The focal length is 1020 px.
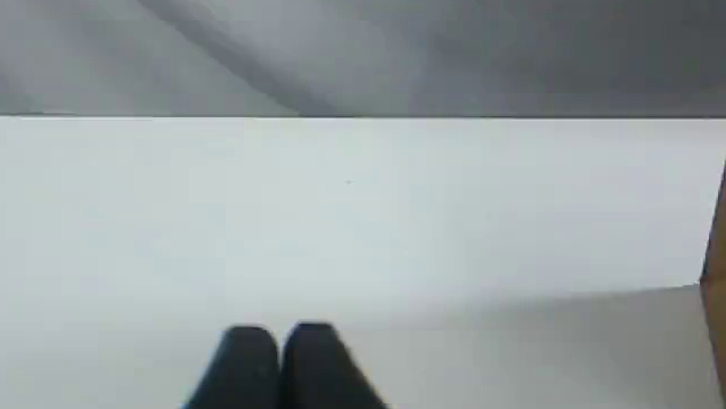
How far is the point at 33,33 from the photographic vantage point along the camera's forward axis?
1070 mm

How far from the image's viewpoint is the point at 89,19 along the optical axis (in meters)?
1.075

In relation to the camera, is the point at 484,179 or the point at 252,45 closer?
the point at 484,179

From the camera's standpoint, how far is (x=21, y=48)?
1.076 m

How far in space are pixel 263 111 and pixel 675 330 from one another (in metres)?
0.737

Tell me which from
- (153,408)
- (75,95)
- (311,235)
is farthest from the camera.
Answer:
(75,95)

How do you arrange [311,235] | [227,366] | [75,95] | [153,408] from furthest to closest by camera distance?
[75,95]
[311,235]
[153,408]
[227,366]

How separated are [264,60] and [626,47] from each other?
39.9 centimetres

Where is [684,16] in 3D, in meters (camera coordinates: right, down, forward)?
(0.346, -0.205, 1.146)

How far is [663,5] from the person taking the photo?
3.735ft

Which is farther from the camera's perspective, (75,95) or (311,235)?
(75,95)

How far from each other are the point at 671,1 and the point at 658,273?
684mm

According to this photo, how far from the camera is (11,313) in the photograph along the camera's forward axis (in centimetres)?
47.7

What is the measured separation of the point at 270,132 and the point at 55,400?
0.282 metres

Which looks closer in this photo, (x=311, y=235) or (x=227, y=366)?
(x=227, y=366)

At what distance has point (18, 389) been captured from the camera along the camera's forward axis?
430mm

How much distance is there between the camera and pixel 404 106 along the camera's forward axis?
1175 millimetres

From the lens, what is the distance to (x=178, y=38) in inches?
43.41

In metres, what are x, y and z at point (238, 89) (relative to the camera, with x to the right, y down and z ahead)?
(-0.140, -0.130, 1.144)

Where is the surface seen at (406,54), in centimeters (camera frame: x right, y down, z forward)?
(4.8, -16.8, 114.4)

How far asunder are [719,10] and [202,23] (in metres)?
0.559

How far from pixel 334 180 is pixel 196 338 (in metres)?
0.173

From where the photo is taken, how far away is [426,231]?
55.9 centimetres
